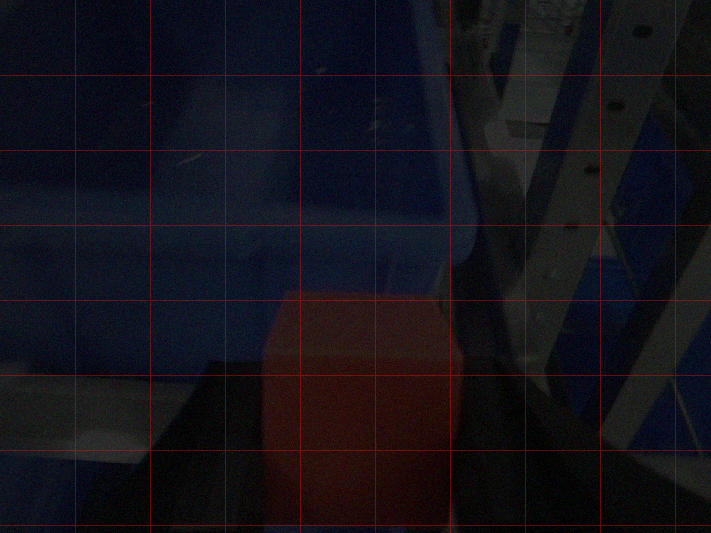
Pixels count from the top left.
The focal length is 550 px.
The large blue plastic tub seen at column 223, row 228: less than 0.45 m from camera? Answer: yes
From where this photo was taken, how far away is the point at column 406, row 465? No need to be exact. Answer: 0.10 m
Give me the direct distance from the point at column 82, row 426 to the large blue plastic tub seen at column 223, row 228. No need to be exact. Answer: 0.19 m
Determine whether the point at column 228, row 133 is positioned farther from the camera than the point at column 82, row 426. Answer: yes
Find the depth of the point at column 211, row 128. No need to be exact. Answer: 0.62 m
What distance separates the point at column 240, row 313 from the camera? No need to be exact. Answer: 0.34 m
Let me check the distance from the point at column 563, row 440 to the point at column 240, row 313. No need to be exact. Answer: 0.27 m
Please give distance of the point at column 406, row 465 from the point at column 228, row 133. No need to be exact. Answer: 0.56 m
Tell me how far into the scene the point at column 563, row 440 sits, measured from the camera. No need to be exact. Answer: 0.09 m
